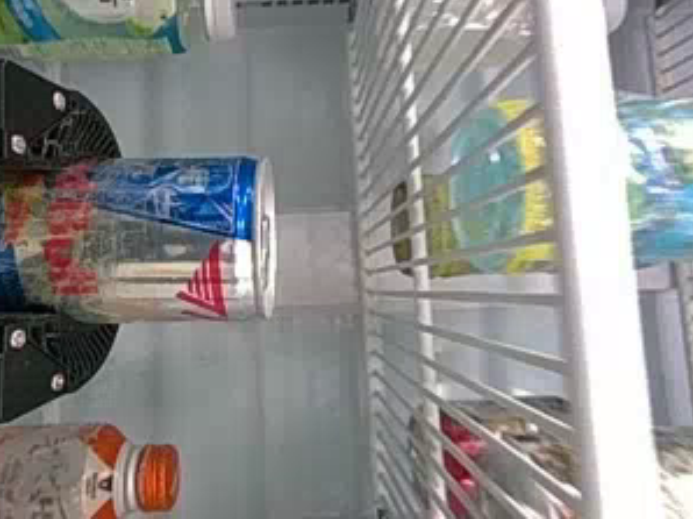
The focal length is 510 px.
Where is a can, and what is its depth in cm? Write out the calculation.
Pixel: (122, 240)
Endpoints: (68, 168), (68, 313)
Apparent span = 313 - 168 = 145 px
True span ≈ 4.4 cm
Depth = focal length · true span / apparent span = 510 · 4.4 / 145 = 15.5 cm
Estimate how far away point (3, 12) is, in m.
0.310
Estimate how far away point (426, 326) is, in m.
0.255
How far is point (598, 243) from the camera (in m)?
0.113
